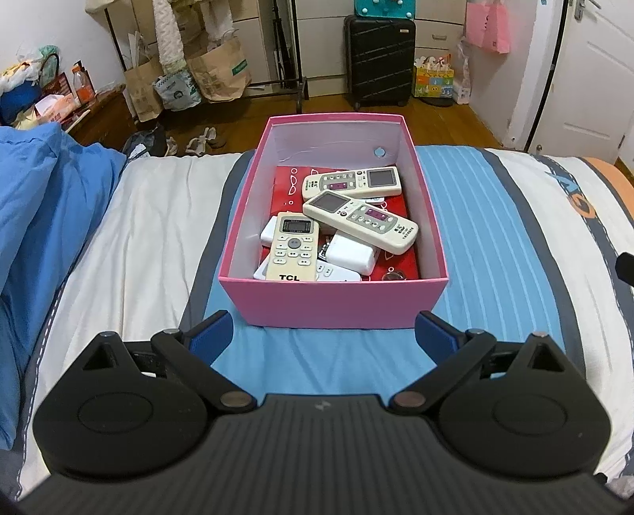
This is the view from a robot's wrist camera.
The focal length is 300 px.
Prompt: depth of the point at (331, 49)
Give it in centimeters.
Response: Approx. 142.8 centimeters

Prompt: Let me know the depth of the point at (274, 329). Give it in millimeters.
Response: Approx. 340 millimeters

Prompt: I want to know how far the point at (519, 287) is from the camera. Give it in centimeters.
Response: Approx. 33.6 centimeters

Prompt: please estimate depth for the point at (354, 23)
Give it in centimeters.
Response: Approx. 116.0 centimeters

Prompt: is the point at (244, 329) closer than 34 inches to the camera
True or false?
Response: True

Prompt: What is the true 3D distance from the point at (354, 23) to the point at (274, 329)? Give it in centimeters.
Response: Approx. 147.3 centimeters

